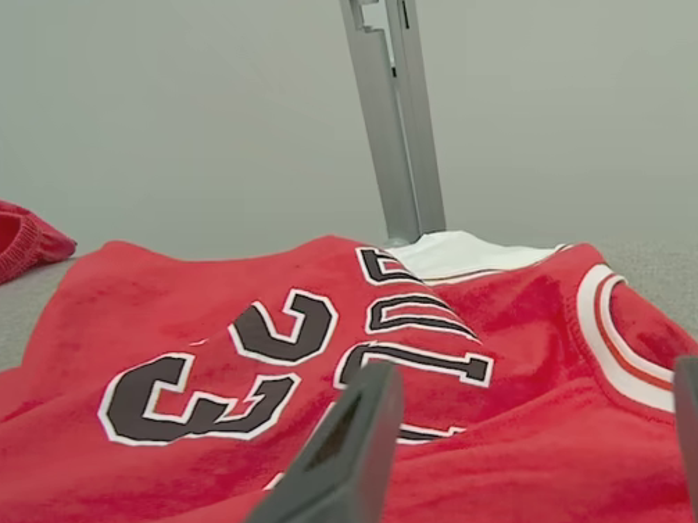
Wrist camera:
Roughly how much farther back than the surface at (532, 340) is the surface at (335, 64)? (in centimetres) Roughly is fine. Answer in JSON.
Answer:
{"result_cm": 45}
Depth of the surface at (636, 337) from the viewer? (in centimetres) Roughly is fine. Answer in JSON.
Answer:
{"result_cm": 26}
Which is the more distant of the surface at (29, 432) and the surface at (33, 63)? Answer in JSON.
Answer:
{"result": "surface at (33, 63)"}
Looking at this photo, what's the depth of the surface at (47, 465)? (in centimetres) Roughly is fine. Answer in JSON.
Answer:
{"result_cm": 29}
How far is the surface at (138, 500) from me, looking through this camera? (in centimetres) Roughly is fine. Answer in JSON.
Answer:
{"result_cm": 27}
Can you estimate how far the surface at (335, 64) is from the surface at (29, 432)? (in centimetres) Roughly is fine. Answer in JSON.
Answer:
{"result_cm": 54}
